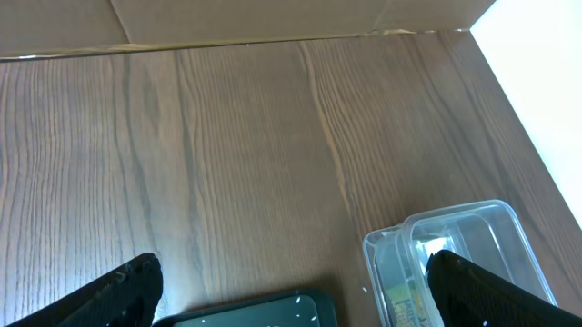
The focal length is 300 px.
the surface at x=409, y=251–the surface at x=441, y=146 distance: 23.5 cm
the surface at x=471, y=58 z distance from camera: 54.0 cm
the surface at x=471, y=58 distance from the surface at x=292, y=22: 34.4 cm
the surface at x=441, y=146 distance from lens: 45.4 cm
